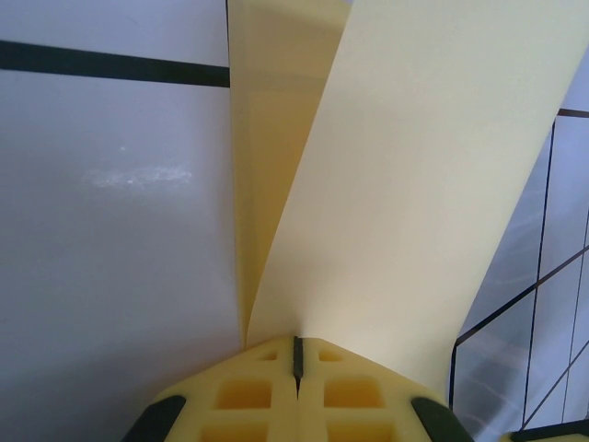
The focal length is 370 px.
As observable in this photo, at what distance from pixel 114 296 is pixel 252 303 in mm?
31

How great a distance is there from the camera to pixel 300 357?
78 millimetres

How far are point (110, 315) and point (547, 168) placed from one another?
22.7 centimetres

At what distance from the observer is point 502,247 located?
0.175 meters

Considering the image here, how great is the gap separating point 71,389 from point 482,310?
0.554ft

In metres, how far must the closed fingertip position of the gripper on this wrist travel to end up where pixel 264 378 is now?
0.024

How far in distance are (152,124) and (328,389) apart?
2.38 inches

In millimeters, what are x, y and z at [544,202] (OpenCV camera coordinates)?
(144, -12, 207)

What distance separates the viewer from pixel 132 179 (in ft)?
0.215

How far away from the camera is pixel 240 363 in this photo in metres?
0.077

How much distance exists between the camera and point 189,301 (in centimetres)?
7.6

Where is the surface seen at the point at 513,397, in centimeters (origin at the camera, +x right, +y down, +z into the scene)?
(13.3, 10.5, 21.8)

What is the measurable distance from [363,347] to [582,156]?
23.1 cm

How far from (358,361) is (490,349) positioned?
0.143 meters

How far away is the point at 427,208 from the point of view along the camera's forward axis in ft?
0.370

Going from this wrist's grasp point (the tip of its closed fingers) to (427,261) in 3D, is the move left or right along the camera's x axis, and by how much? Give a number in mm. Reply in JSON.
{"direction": "right", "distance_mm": 44}

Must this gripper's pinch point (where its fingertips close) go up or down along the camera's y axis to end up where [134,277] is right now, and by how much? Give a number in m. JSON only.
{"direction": "up", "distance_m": 0.024}

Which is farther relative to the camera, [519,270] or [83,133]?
[519,270]

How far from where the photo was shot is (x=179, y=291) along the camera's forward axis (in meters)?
0.074

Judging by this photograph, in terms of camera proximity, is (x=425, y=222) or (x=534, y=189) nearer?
(x=425, y=222)

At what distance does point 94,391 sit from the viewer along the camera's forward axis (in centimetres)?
6.6

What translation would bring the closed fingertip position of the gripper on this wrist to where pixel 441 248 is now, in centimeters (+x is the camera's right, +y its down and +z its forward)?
(5.0, -2.6, 3.1)

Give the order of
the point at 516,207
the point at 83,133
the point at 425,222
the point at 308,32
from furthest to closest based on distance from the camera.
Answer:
the point at 516,207
the point at 425,222
the point at 308,32
the point at 83,133

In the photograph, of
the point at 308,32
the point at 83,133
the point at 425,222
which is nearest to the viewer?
the point at 83,133

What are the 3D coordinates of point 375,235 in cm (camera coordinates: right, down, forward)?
(2.3, 0.3, 10.1)

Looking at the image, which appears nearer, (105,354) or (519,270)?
(105,354)

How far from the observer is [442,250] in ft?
0.414
